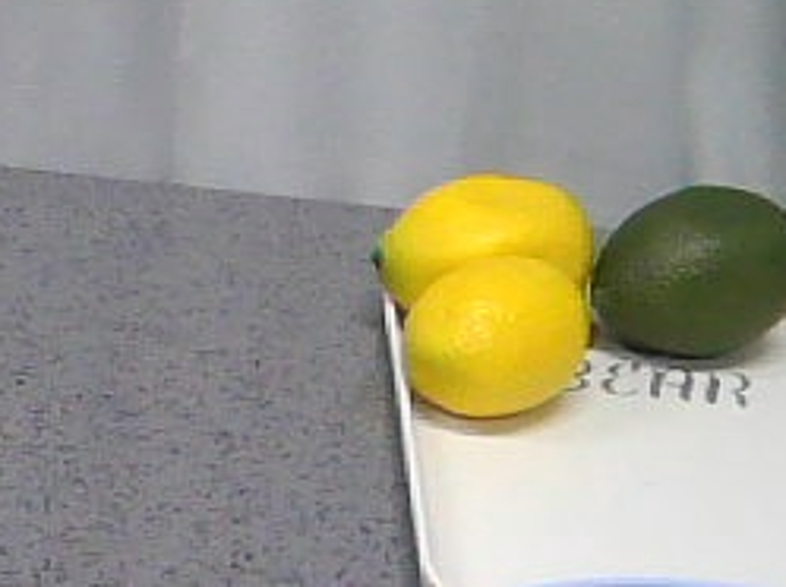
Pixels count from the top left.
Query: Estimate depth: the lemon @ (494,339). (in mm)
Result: 537mm
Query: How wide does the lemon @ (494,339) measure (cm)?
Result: 6.4cm
